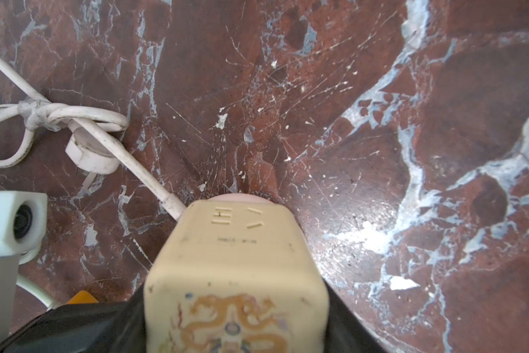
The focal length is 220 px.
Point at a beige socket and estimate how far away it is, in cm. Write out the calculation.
Position in the image: (235, 291)
Edges: (147, 276), (320, 276)
Apparent size = 320 - 147 = 173 px
Physical size ~ 5.4 cm
Depth = focal length * physical size / apparent size = 220 * 5.4 / 173 = 6.9 cm
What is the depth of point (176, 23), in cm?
16.6
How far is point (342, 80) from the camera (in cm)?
14.5
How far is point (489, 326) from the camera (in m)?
0.141
